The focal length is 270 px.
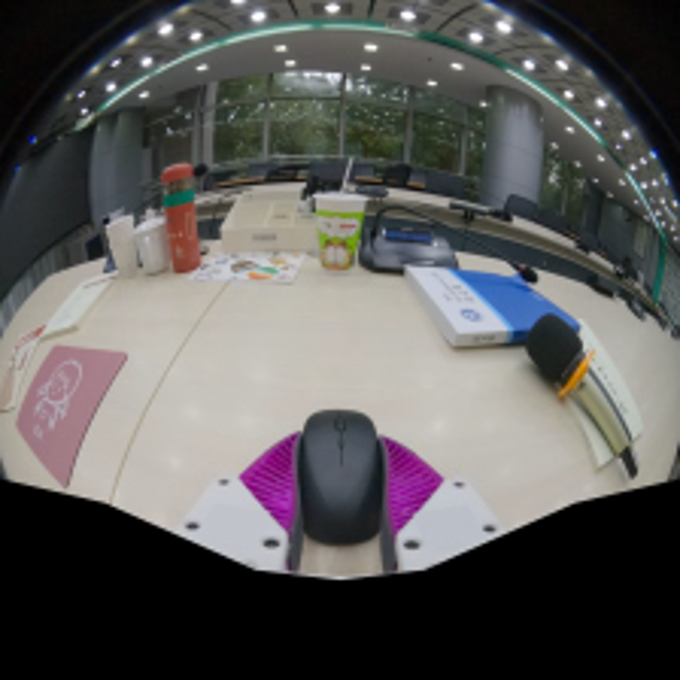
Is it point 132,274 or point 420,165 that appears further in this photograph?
point 420,165

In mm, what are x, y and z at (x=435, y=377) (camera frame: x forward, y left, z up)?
(265, -100, -41)

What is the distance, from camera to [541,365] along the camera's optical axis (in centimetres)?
24.8

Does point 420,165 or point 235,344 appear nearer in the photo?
point 235,344

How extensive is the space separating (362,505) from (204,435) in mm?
147

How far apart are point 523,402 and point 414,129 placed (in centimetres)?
556.7

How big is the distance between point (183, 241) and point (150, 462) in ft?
1.361

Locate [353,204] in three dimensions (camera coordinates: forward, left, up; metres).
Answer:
(0.377, -0.021, 0.209)

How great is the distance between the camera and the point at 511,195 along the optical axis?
8.112 feet

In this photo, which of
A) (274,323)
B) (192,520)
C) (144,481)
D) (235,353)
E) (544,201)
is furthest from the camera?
(544,201)

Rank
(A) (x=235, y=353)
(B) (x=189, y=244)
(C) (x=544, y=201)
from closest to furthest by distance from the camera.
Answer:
(A) (x=235, y=353) → (B) (x=189, y=244) → (C) (x=544, y=201)

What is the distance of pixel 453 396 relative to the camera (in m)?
0.246

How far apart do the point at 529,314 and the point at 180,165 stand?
66.0 cm

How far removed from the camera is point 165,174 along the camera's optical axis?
13.15 inches

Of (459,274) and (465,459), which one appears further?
(459,274)

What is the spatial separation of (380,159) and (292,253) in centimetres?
497.5

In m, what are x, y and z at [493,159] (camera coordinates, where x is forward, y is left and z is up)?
(2.811, -2.341, 2.754)

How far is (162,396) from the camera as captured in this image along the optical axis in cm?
22.1

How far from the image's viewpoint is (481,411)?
23.0cm

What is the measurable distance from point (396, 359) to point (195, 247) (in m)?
0.437

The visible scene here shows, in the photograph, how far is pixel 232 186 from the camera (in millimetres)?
2788

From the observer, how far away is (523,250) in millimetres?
1923

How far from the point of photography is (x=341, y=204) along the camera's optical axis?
1.228ft
